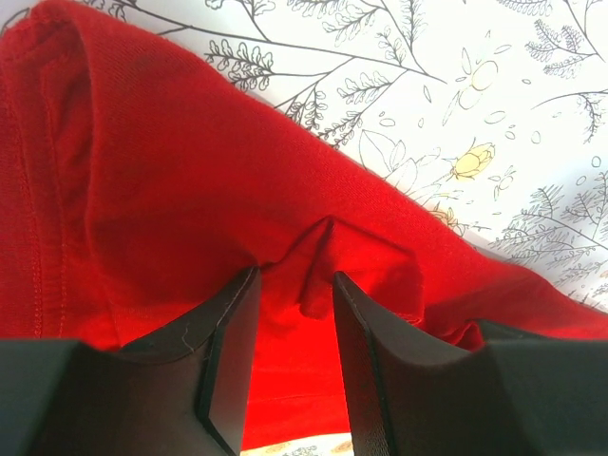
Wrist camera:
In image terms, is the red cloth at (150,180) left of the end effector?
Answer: yes
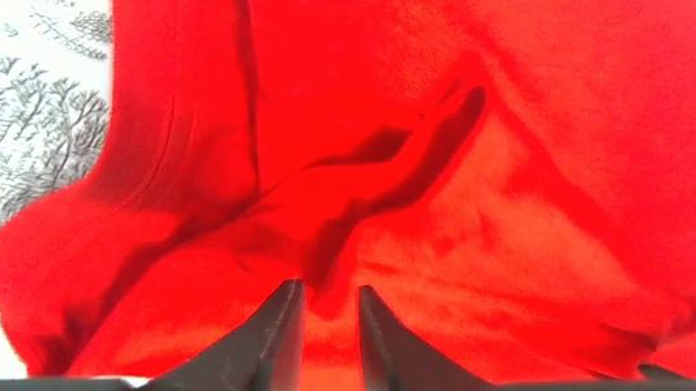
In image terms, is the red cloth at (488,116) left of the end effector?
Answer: no
